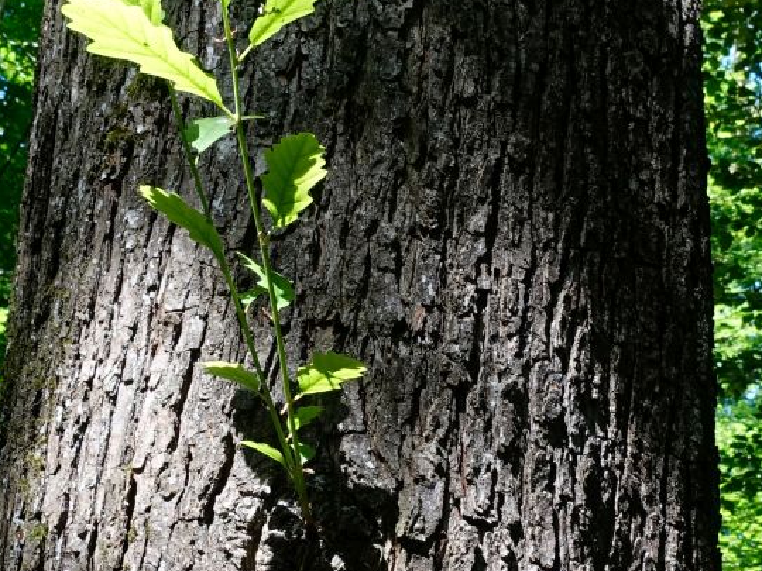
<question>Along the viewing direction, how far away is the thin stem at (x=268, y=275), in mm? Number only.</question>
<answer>840</answer>
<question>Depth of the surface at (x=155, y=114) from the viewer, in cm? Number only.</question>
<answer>100.9</answer>
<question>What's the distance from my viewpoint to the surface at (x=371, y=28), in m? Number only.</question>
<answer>0.978</answer>
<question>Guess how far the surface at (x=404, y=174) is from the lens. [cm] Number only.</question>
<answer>95.6</answer>
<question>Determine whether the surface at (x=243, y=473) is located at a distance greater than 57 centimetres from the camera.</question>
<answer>Yes</answer>
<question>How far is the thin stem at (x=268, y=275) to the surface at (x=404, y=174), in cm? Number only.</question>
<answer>16.7</answer>
